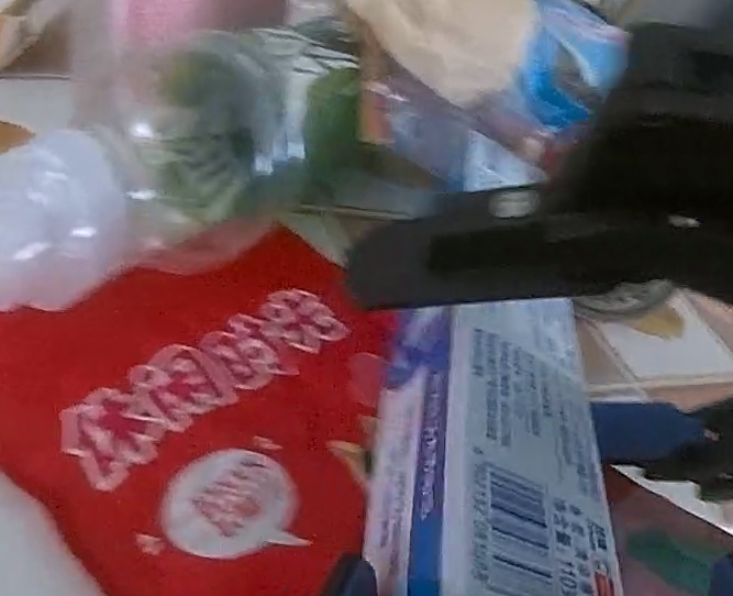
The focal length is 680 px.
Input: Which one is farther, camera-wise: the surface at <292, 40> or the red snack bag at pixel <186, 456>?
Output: In terms of distance to the camera, between the surface at <292, 40> and the red snack bag at pixel <186, 456> the larger belongs to the surface at <292, 40>.
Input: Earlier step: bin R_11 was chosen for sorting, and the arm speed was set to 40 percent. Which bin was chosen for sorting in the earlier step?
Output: Bin R_11
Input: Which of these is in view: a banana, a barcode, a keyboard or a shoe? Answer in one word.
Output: Barcode
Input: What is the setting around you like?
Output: It is a cluttered spread of packaged items and clear plastic over a light surface with tan patches.
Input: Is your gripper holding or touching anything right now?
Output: A dark gripper part is over one end of a box with a barcode, but it's unclear whether it is touching it.
